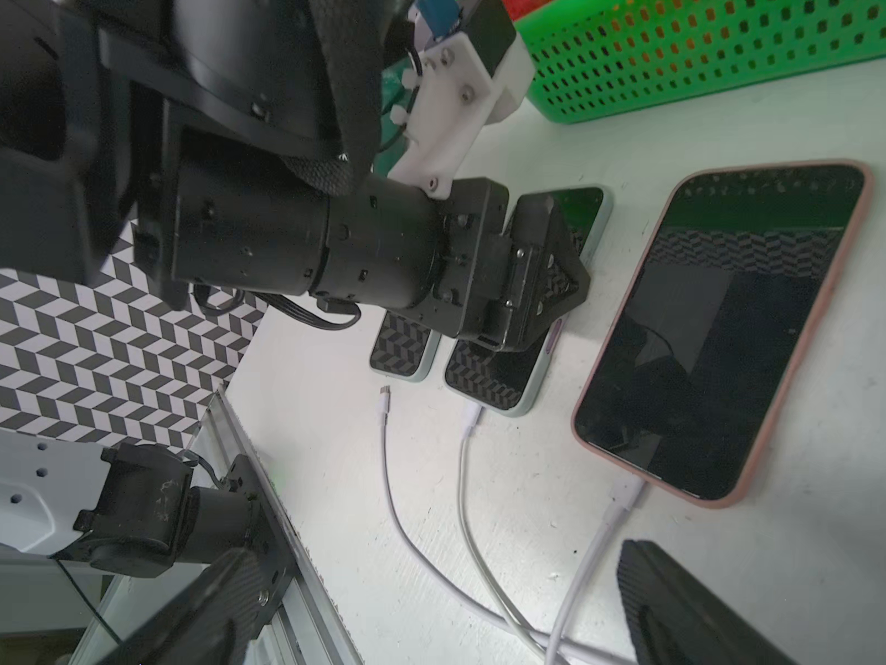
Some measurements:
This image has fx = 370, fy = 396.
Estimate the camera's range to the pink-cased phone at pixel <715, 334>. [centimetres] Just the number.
16.8
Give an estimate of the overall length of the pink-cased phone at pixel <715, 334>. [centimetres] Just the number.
15.1
